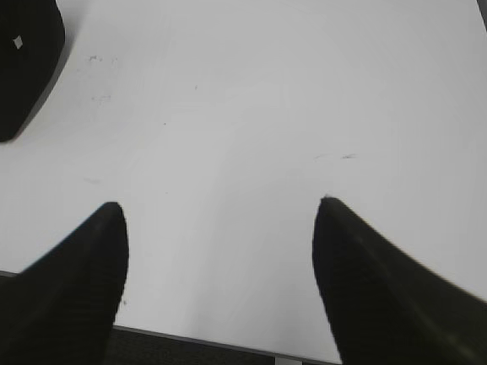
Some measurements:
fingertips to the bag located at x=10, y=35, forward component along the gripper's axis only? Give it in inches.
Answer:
Roughly 10 in
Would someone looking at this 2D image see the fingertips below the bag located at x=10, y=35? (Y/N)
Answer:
Y
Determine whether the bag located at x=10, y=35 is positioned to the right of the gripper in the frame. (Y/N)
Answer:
N
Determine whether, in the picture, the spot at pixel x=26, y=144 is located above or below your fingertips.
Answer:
Above
